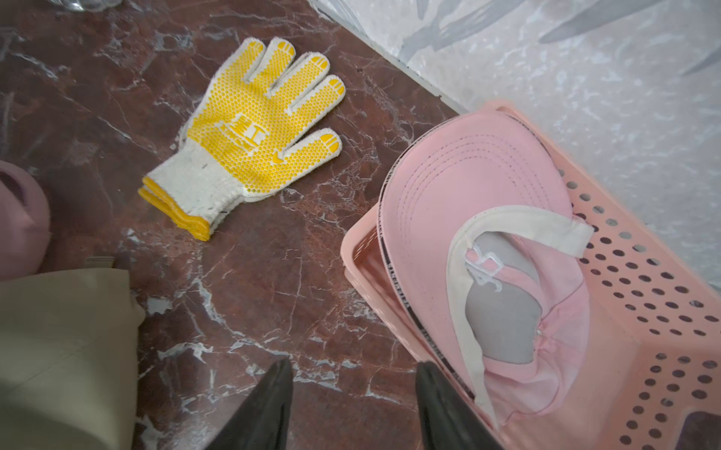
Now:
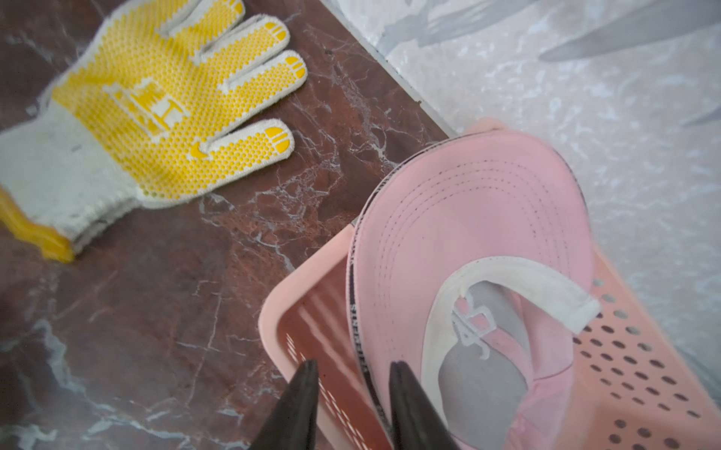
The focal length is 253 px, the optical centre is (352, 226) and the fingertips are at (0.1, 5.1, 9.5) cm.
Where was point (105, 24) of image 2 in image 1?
[212, 82]
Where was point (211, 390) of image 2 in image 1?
[303, 324]
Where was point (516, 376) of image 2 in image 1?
[528, 299]
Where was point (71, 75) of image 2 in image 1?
[194, 119]
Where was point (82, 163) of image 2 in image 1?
[209, 175]
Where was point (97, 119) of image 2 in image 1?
[213, 146]
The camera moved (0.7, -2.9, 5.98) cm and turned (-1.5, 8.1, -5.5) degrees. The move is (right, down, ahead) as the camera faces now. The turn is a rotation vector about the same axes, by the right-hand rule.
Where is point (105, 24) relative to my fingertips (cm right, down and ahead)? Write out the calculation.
Same point in image 1: (212, 82)
Lens distortion: small
Corrected for the turn = (212, 82) rotated by (1.5, -8.1, 5.5) degrees = (175, 43)
Disparity in x = 175 − 105 = 70 px
Pixels from centre = 175 − 352 = -177 px
Depth = (focal length × move right − pixels from centre × move ahead) ÷ disparity = (253 × 0.7 − (-177) × 5.98) ÷ 70 = (177.1 − (-1058.46)) ÷ 70 = 1235.56 ÷ 70 = 17.7 cm
Right of the camera ≈ -17.3 cm
Down from the camera ≈ -13.2 cm
From the fingertips = (right, down, depth) − fingertips = (-17.3, -13.2, 17.7) − (0.1, 5.1, 9.5) = (-17.4, -18.3, 8.2) cm
Between the fingers? no
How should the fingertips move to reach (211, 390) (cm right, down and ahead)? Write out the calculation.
Same point in image 1: (303, 324)
Lens distortion: small
Corrected for the turn = (303, 324) rotated by (1.5, -8.1, 5.5) degrees = (256, 313)
Disparity in y = 313 − 390 = -77 px
Pixels from centre = 313 − 226 = 87 px
Depth = (focal length × move down − pixels from centre × move ahead) ÷ disparity = (253 × (-2.9) − 87 × 5.98) ÷ (-77) = (-733.7 − 520.26) ÷ (-77) = -1253.96 ÷ (-77) = 16.3 cm
Right of the camera ≈ -9.1 cm
Down from the camera ≈ 9.9 cm
From the fingertips = (right, down, depth) − fingertips = (-9.1, 9.9, 16.3) − (0.1, 5.1, 9.5) = (-9.2, 4.8, 6.8) cm
Between the fingers? no
